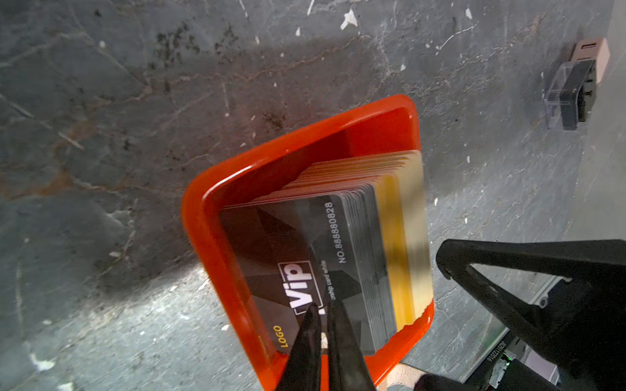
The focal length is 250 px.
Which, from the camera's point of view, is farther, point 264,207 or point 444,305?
point 444,305

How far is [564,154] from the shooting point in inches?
13.73

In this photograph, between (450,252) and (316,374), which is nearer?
(316,374)

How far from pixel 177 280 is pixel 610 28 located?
2.153 feet

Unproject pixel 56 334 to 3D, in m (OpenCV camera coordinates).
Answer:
(-0.089, 0.045, 0.097)

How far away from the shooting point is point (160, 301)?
0.111m

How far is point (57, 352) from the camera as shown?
98 mm

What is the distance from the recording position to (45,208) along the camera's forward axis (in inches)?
3.39

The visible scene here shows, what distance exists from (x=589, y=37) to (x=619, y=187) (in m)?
0.269

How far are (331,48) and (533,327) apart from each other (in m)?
0.167

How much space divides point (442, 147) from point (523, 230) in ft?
0.769

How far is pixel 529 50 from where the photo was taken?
0.742 feet

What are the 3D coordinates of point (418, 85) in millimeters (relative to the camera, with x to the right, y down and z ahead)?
(70, -68, 159)

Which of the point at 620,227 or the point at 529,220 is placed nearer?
the point at 529,220

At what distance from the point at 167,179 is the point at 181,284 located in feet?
0.142

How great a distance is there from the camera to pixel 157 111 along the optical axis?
93 mm

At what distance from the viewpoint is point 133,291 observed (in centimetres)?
10.5

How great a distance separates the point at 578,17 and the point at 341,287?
0.423 meters

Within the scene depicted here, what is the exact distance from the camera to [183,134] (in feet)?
0.326

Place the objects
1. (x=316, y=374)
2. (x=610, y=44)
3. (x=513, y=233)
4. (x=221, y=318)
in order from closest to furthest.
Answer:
(x=316, y=374)
(x=221, y=318)
(x=513, y=233)
(x=610, y=44)

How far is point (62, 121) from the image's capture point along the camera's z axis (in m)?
0.082

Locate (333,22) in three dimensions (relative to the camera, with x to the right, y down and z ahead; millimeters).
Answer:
(10, -80, 118)

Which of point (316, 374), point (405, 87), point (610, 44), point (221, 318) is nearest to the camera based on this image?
point (316, 374)
